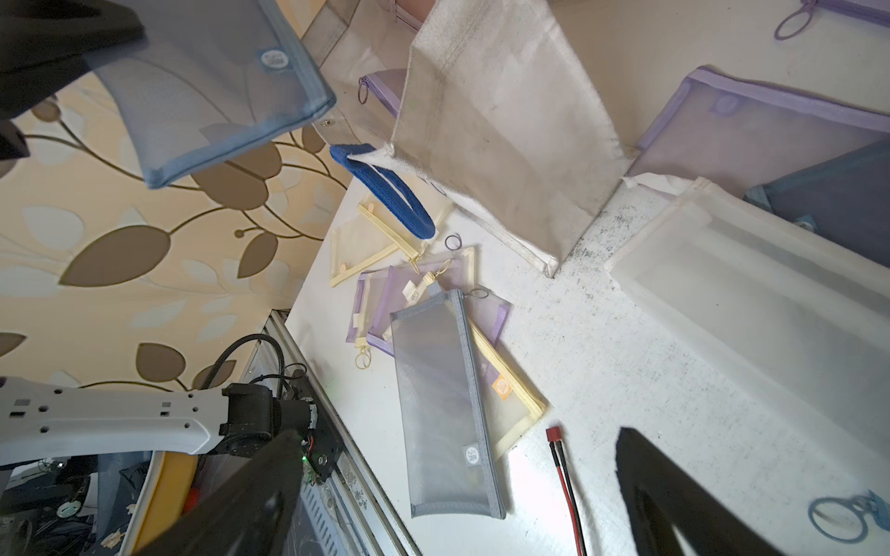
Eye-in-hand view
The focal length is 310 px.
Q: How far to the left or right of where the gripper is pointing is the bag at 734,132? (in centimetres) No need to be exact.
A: 25 centimetres to the right
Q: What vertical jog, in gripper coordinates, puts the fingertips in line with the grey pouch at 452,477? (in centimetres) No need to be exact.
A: 26 centimetres down
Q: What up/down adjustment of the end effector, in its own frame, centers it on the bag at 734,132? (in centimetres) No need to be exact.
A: 7 centimetres up
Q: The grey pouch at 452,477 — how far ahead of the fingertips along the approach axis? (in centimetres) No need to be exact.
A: roughly 15 centimetres
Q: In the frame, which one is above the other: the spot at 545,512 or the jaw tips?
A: the jaw tips
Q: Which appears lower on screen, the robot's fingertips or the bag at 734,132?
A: the robot's fingertips
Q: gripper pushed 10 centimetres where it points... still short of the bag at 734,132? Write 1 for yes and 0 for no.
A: 1
